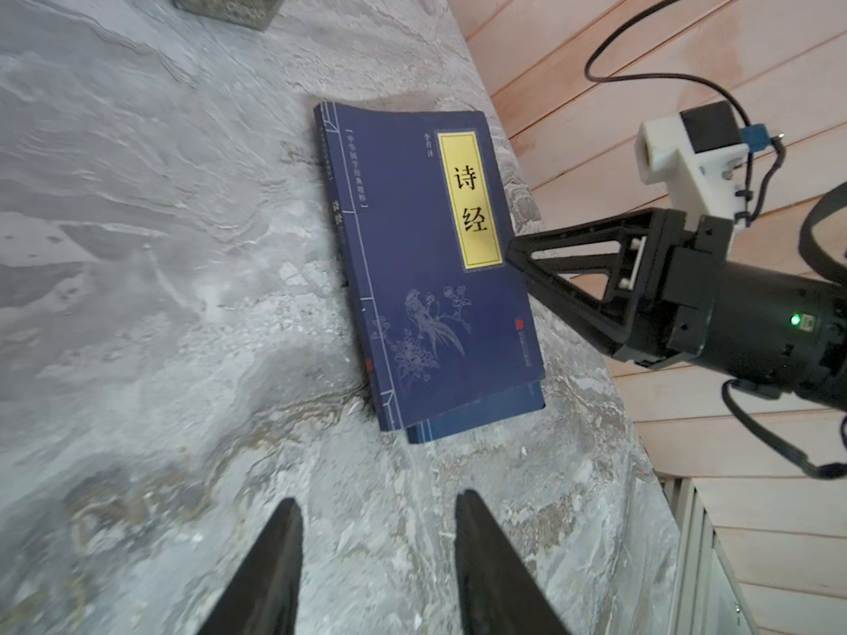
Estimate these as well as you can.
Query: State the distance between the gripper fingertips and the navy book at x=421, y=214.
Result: 188mm
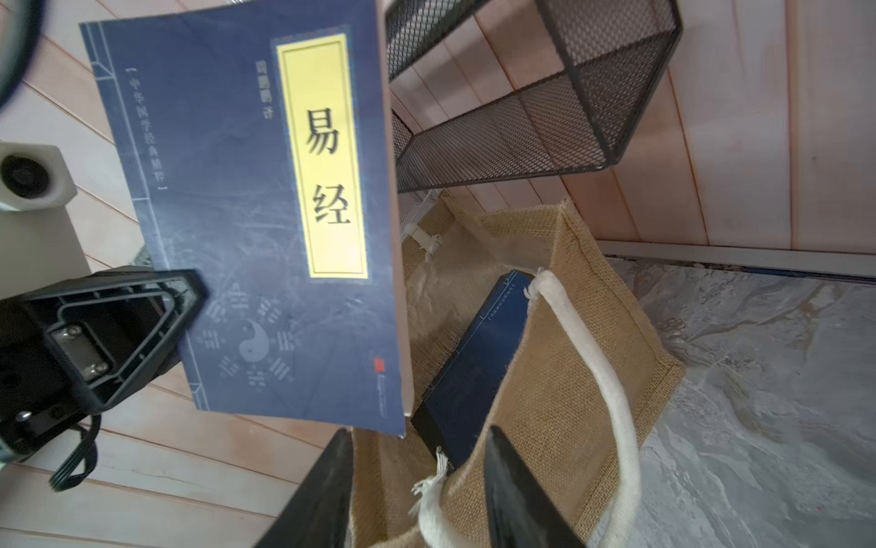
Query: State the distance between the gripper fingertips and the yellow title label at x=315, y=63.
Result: 129mm
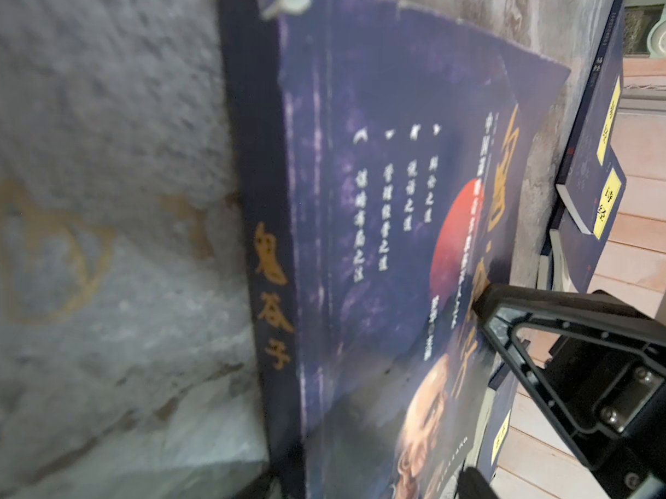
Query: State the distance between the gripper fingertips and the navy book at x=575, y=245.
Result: 413mm
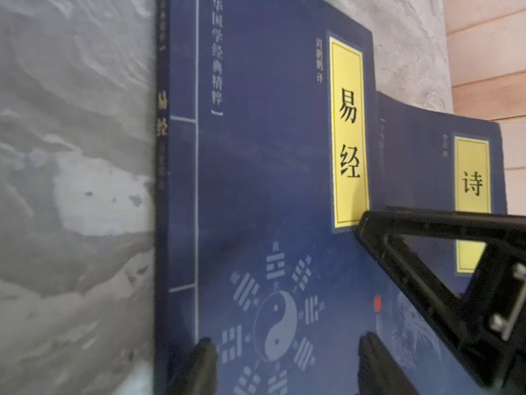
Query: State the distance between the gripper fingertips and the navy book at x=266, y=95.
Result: 83mm
